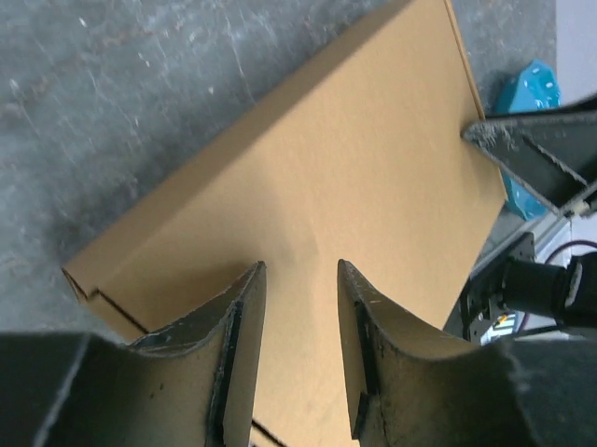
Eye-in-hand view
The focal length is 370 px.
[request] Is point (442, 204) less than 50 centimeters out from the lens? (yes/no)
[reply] Yes.
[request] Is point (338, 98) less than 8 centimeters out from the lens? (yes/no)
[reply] No.
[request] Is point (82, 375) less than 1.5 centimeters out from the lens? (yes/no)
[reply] No.
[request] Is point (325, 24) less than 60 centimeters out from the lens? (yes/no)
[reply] Yes.
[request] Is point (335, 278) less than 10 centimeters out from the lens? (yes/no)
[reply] No.
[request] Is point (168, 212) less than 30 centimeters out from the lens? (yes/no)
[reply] Yes.
